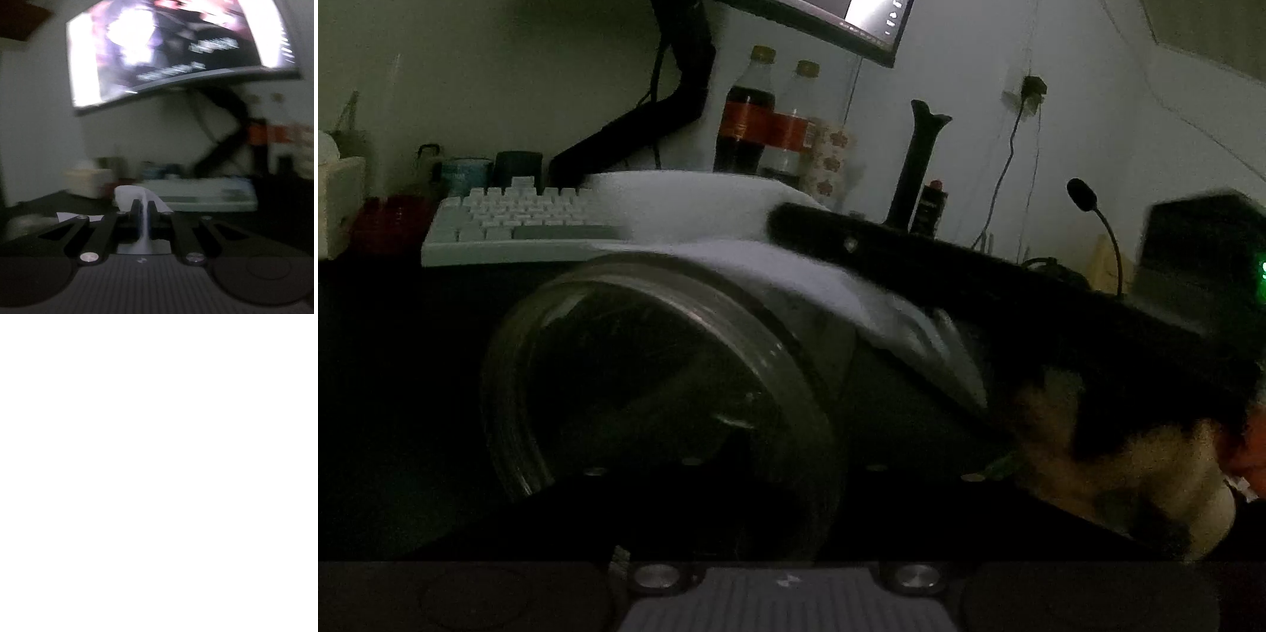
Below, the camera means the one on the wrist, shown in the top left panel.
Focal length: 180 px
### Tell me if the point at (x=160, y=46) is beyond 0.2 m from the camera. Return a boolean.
true

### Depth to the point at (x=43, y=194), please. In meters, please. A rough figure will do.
1.03 m

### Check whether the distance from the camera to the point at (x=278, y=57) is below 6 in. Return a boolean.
false

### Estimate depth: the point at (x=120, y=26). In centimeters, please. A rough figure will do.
39 cm

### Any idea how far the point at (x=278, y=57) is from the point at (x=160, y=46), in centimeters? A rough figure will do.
27 cm

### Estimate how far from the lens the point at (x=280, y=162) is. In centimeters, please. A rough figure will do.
39 cm

